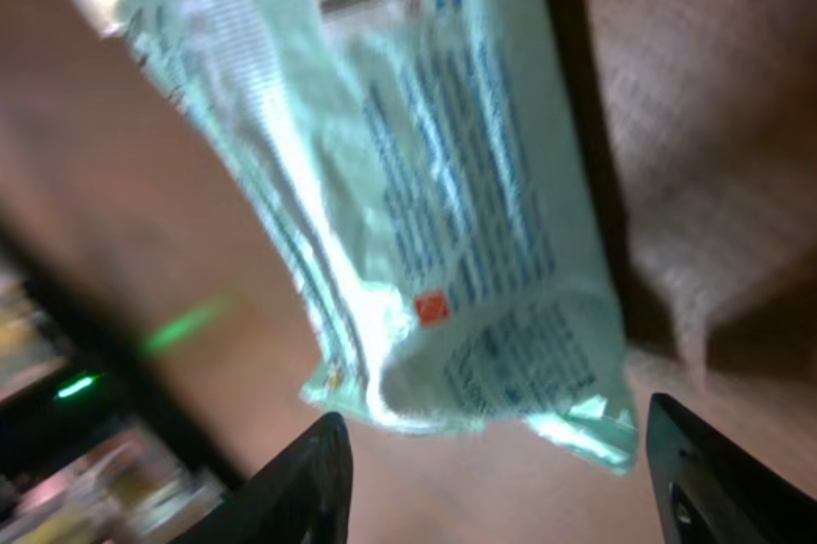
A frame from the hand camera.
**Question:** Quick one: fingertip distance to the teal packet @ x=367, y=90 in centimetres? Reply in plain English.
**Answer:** Straight-line range from the fingertips to the teal packet @ x=367, y=90: 6.5 cm.

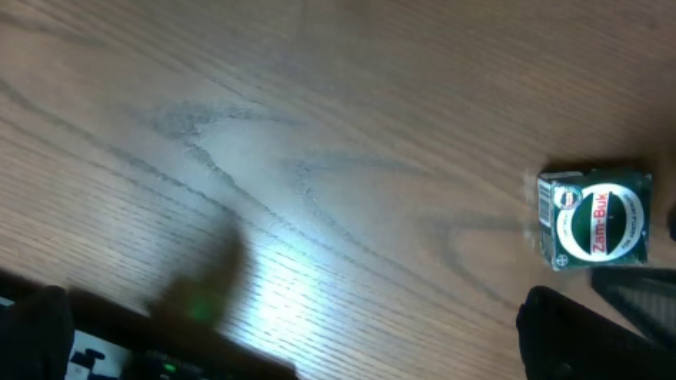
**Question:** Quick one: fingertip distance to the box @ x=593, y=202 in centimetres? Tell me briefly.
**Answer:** Straight-line range from the fingertips to the box @ x=593, y=202: 29.2 cm.

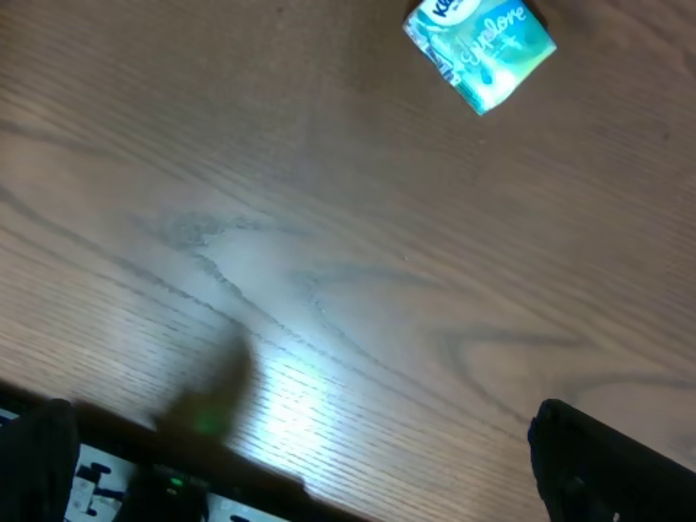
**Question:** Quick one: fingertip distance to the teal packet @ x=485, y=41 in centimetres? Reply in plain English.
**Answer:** Straight-line range from the fingertips to the teal packet @ x=485, y=41: 25.9 cm.

